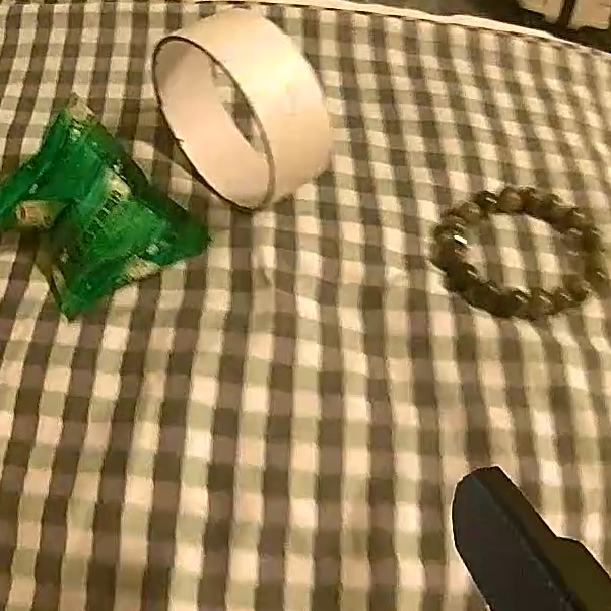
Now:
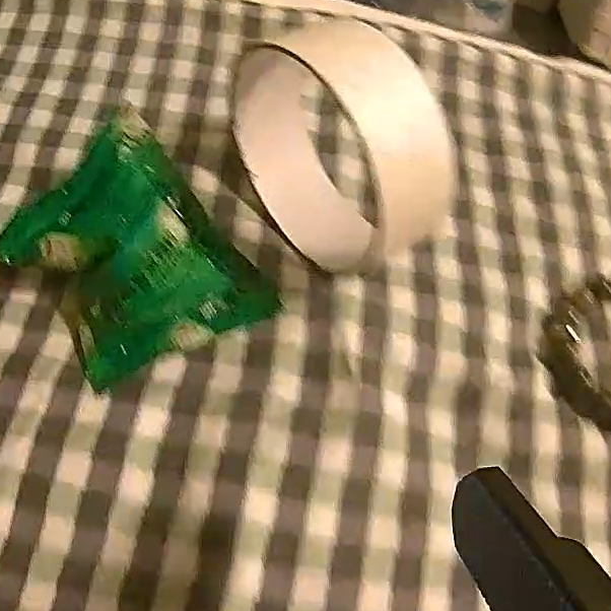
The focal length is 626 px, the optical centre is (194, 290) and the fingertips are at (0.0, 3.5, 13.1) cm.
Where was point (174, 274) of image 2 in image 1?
[122, 222]
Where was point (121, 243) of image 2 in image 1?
[78, 201]
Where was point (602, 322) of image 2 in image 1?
[489, 229]
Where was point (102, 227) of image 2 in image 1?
[63, 192]
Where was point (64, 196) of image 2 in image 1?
[31, 172]
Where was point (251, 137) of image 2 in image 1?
[175, 112]
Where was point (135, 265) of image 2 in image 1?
[90, 217]
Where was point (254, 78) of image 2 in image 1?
[170, 65]
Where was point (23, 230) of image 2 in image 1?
[1, 203]
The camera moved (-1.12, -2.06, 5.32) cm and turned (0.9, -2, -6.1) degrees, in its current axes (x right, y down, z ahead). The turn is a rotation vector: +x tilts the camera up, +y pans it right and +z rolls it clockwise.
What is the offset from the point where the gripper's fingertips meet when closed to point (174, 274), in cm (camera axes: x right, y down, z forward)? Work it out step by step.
In image 1: (122, 222)
Lens distortion: small
With the camera's turn undone = (122, 222) rotated by (-0.9, 2, 6.1) degrees = (151, 226)
Shift in y = 226 - 274 = -48 px
Pixels from centre = 226 - 290 = -64 px
Depth = (focal length * move down - pixels from centre * move ahead) / shift = (626 * (-2.06) - (-64) * 5.32) / (-48) = (-1289.56 - (-340.48)) / (-48) = -949.08 / (-48) = 19.8 cm
Right of the camera = (x - centre x) * depth / focal length = (174 - 194) * 19.8 / 626 = -0.6 cm
Down from the camera = (y - centre y) * depth / focal length = (274 - 290) * 19.8 / 626 = -0.5 cm
From the fingertips = (right, down, depth) - fingertips = (-0.6, -0.5, 19.8) - (0.0, 3.5, 13.1) = (-0.6, -4.0, 6.7) cm
Would the fingertips close on that exact spot? no
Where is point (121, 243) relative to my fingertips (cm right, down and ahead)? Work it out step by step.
In image 1: (78, 201)
Lens distortion: small
With the camera's turn undone = (78, 201) rotated by (-0.9, 2, 6.1) degrees = (110, 201)
Shift in y = 201 - 243 = -42 px
Pixels from centre = 201 - 290 = -89 px
Depth = (focal length * move down - pixels from centre * move ahead) / shift = (626 * (-2.06) - (-89) * 5.32) / (-42) = (-1289.56 - (-473.48)) / (-42) = -816.08 / (-42) = 19.4 cm
Right of the camera = (x - centre x) * depth / focal length = (121 - 194) * 19.4 / 626 = -2.3 cm
Down from the camera = (y - centre y) * depth / focal length = (243 - 290) * 19.4 / 626 = -1.5 cm
From the fingertips = (right, down, depth) - fingertips = (-2.3, -1.5, 19.4) - (0.0, 3.5, 13.1) = (-2.3, -5.0, 6.3) cm
Would the fingertips close on that exact spot? no
